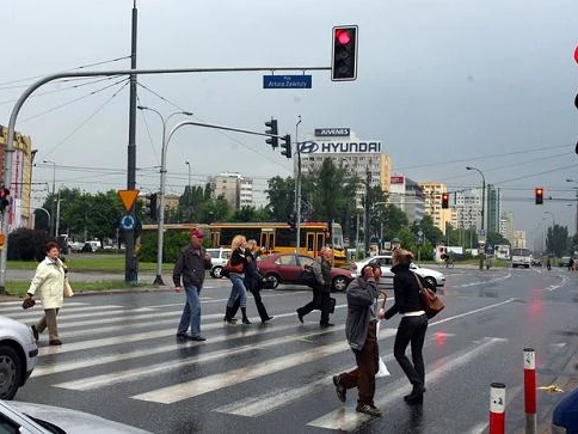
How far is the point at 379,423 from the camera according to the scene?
7041 millimetres

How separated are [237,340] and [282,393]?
4.49 m

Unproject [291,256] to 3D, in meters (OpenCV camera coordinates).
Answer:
(0.13, 1.68, 29.02)

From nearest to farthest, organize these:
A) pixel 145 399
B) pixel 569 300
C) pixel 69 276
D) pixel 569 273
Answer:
pixel 145 399
pixel 569 300
pixel 69 276
pixel 569 273

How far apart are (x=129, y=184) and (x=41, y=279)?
1569 centimetres

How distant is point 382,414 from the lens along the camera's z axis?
7.48m

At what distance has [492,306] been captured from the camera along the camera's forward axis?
22.6 meters

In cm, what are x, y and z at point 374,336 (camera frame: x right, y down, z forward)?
(96, 134, 765)

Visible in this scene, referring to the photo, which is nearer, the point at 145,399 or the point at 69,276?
the point at 145,399

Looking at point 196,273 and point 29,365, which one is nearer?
point 29,365

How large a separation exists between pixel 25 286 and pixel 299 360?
16478 mm

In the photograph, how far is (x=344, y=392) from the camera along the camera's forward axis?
799 centimetres

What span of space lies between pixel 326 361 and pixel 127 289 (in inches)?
595

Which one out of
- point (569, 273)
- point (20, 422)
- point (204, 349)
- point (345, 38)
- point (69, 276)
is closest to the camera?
point (20, 422)

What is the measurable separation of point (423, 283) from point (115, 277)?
26.6 metres

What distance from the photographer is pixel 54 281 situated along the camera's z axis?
1126cm

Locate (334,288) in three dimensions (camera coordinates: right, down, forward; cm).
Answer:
(192, 299, 2837)

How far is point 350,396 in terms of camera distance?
8.37 meters

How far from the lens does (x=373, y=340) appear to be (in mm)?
7631

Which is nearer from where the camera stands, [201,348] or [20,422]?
[20,422]

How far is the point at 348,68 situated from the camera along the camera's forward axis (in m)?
16.9

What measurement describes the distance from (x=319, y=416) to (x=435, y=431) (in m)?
1.21

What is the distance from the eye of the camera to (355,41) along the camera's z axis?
55.1 feet
